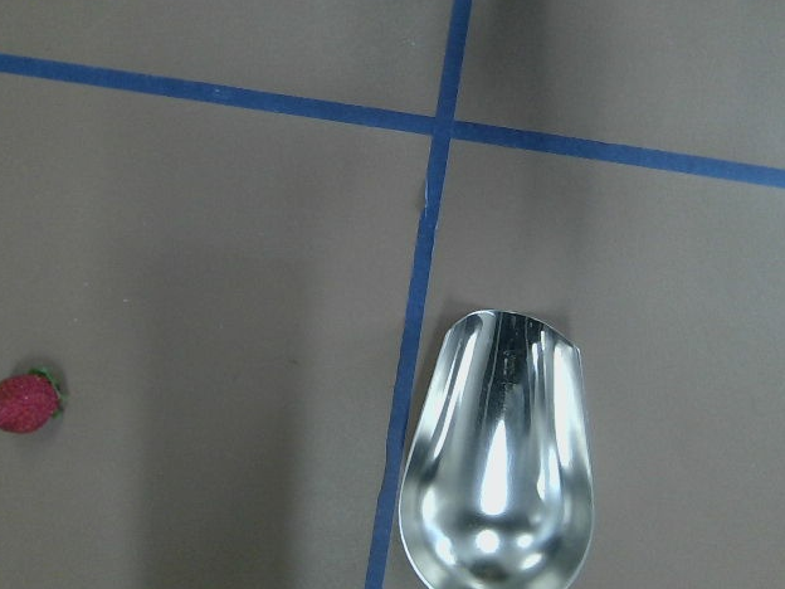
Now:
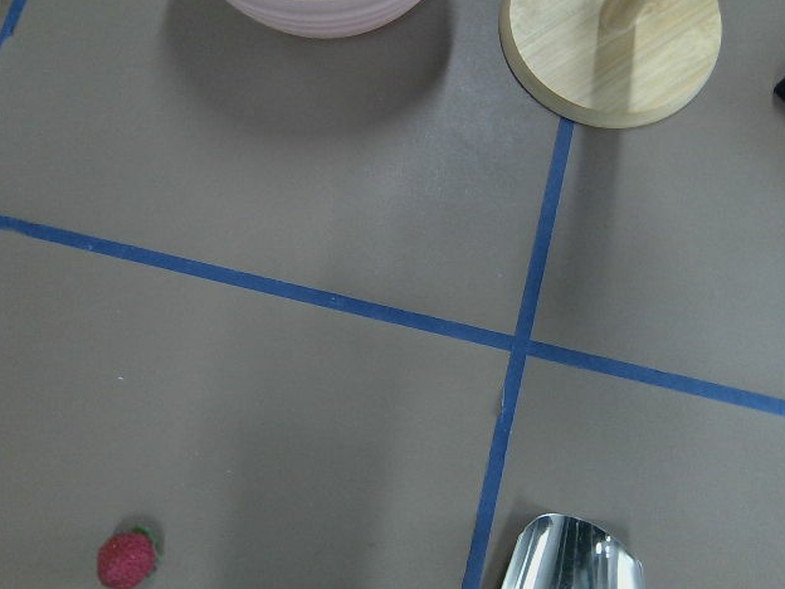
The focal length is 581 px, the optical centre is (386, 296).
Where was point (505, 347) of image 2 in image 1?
[425, 132]
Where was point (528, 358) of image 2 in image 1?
[453, 141]
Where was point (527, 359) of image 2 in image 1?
[452, 143]
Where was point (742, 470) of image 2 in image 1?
[693, 245]
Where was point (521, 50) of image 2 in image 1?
out of view
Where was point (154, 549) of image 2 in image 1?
[54, 389]
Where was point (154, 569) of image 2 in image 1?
[59, 409]
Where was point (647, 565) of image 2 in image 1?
[586, 352]
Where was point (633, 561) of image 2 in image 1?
[571, 349]
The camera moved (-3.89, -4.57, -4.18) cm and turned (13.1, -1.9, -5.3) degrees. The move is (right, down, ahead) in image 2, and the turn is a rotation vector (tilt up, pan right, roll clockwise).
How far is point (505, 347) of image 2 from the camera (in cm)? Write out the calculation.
In image 1: (425, 132)
Lens distortion: small
With the camera's turn undone = (425, 132) rotated by (-13.1, 1.9, 5.3) degrees = (451, 274)
Disparity in y = 274 - 347 = -73 px
Pixels from centre = 274 - 296 = -22 px
Depth = (focal length · move down - pixels from centre · move ahead) / disparity = (581 · (-4.57) - (-22) · (-4.18)) / (-73) = (-2655.17 - 91.96) / (-73) = -2747.13 / (-73) = 37.6 cm
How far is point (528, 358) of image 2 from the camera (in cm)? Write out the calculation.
In image 1: (453, 141)
Lens distortion: small
With the camera's turn undone = (453, 141) rotated by (-13.1, 1.9, 5.3) degrees = (478, 284)
Disparity in y = 284 - 358 = -74 px
Pixels from centre = 284 - 296 = -12 px
Depth = (focal length · move down - pixels from centre · move ahead) / disparity = (581 · (-4.57) - (-12) · (-4.18)) / (-74) = (-2655.17 - 50.16) / (-74) = -2705.33 / (-74) = 36.6 cm
